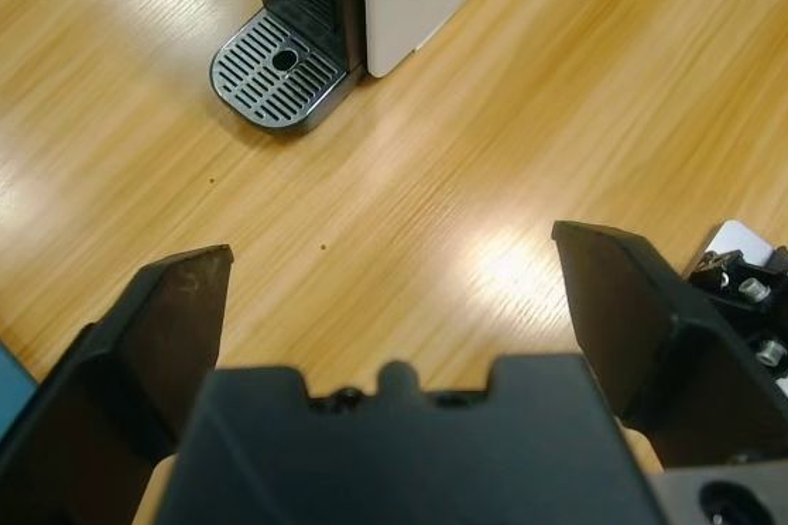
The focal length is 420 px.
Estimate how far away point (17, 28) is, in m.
0.332
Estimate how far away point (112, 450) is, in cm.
7.6
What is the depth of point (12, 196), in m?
0.308
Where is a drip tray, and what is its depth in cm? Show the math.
Position in the image: (273, 76)
Endpoints: (228, 41), (323, 116)
Size in pixels = sqrt((323 - 228)^2 + (116 - 41)^2) = 121 px
True size: about 8.9 cm
Distance from the camera = focal length * true size / size in pixels = 420 * 8.9 / 121 = 30.9 cm
